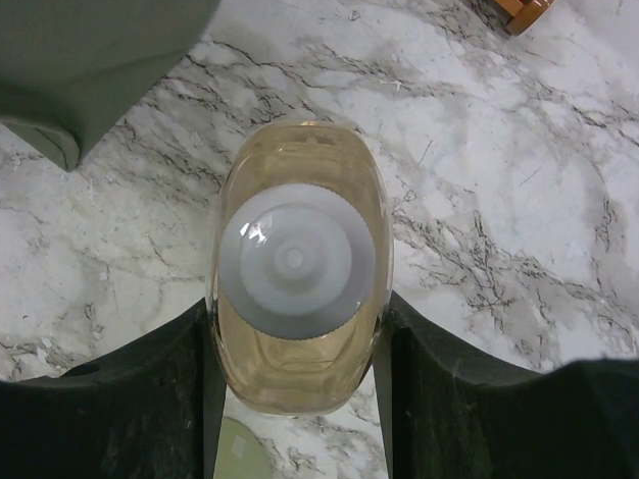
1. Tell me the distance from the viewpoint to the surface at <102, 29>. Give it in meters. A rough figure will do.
0.24 m
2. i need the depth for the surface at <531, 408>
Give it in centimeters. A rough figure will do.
4 cm
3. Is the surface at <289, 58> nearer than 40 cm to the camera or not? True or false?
true
